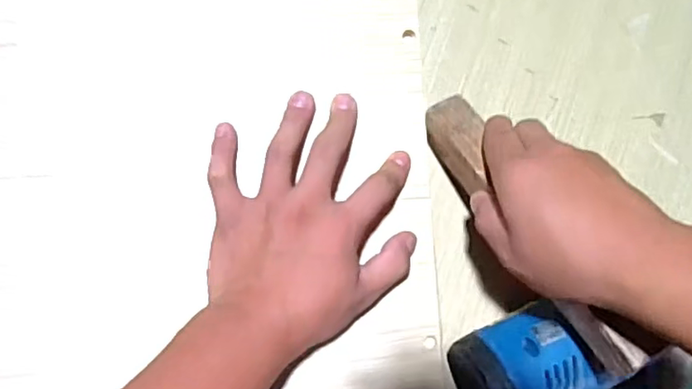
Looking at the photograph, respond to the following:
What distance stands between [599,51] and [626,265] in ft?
0.828

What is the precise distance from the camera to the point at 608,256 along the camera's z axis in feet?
0.983

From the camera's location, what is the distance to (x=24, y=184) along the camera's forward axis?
0.430 metres

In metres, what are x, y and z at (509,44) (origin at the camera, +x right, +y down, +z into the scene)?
(0.130, -0.120, 0.471)

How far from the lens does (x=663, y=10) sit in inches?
19.38

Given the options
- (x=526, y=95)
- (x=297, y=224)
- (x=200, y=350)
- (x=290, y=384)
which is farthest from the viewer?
(x=526, y=95)

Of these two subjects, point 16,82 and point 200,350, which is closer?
point 200,350

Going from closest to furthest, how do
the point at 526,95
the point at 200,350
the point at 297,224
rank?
1. the point at 200,350
2. the point at 297,224
3. the point at 526,95

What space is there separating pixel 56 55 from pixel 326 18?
186 millimetres

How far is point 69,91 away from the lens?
1.397 ft

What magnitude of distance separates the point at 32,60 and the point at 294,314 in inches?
9.58

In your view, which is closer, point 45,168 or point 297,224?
point 297,224

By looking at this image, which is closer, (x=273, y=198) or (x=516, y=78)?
(x=273, y=198)

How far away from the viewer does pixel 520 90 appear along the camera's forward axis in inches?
18.54

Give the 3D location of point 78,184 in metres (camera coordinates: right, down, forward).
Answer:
(-0.192, -0.008, 0.446)

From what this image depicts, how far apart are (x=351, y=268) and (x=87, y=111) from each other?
21.7cm

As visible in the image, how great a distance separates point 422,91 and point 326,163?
106mm

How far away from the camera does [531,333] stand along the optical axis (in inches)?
15.92

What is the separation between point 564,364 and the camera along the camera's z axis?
0.392 m

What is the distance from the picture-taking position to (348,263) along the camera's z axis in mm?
387

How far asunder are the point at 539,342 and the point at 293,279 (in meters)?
0.167

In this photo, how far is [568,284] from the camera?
0.314m

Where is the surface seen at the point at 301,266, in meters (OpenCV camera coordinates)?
(-0.027, 0.044, 0.376)
